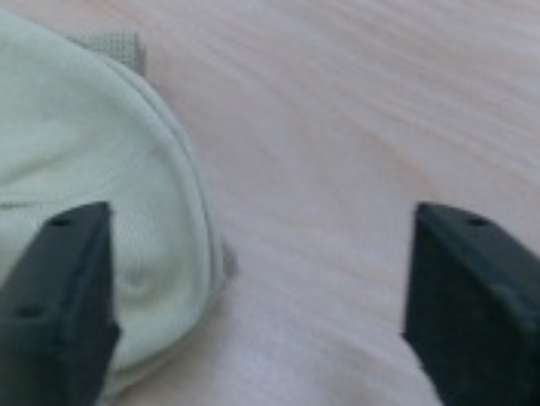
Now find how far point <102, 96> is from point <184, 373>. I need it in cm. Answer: 5.8 cm.
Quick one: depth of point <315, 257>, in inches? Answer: 5.8 in.
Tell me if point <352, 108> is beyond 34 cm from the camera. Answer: No.
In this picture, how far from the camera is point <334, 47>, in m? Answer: 0.177 m.
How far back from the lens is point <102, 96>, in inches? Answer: 5.0 in.
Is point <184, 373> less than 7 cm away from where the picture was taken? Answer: No.
